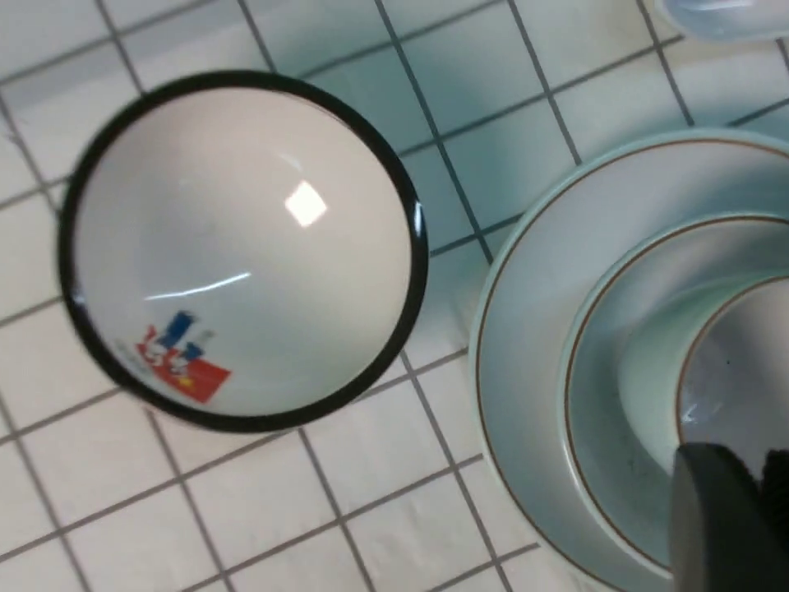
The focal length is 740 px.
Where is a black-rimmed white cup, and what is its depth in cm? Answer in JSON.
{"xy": [244, 252], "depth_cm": 26.1}
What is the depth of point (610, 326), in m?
0.251
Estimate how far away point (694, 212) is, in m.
0.286
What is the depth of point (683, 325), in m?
0.206
